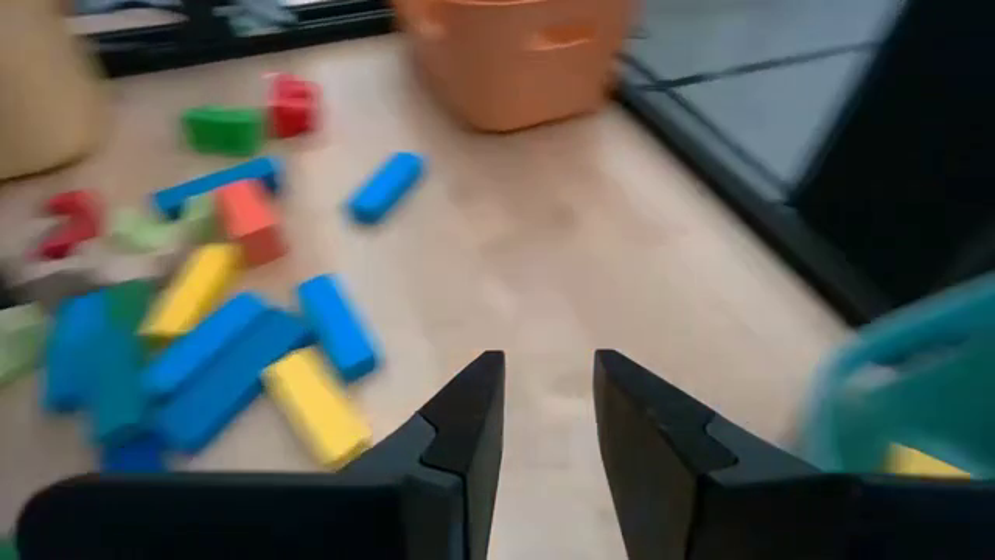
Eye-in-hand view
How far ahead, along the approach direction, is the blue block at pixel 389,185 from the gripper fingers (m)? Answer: I'd say 0.293 metres.
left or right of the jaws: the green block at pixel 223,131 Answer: Looks like left.
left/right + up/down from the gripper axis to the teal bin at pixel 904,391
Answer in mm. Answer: Move 172 millimetres right and 70 millimetres down.
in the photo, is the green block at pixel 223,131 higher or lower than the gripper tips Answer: The green block at pixel 223,131 is higher in the photo.
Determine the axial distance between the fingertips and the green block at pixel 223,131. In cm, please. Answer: Approx. 34.3 centimetres.
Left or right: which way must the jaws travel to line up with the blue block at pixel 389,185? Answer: I'm going with left.
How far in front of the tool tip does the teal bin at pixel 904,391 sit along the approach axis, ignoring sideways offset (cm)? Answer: Roughly 10.0 centimetres ahead of the tips.
